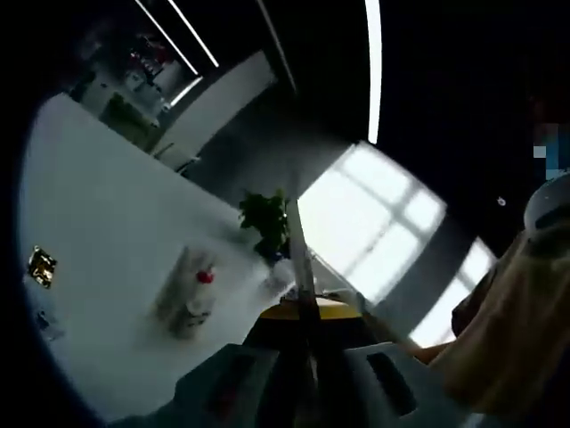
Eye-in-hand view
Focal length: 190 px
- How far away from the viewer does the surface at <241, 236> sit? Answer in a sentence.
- The z-distance from the camera to the surface at <241, 236> is 116.9 centimetres.
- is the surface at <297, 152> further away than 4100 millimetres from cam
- No
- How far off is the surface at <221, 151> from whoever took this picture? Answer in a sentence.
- The camera is separated from the surface at <221, 151> by 299.0 centimetres.
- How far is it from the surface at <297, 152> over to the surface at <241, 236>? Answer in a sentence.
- As the crow flies, the surface at <297, 152> to the surface at <241, 236> is 209.0 centimetres.
